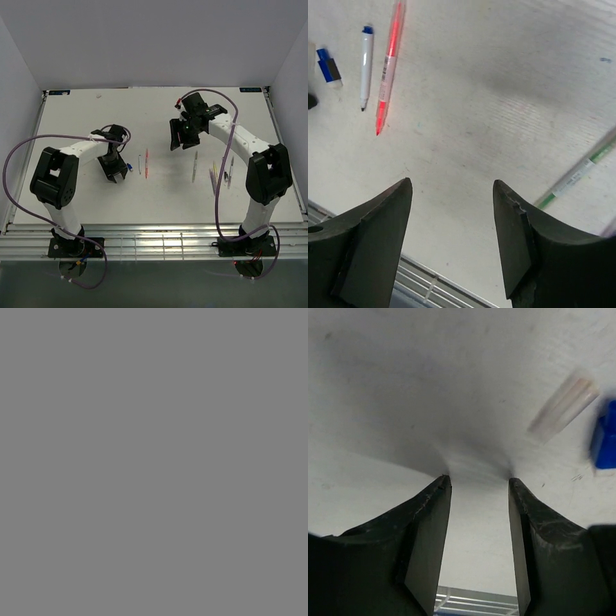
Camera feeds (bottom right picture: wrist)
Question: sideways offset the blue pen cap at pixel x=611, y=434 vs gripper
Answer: Right: 5.7 centimetres

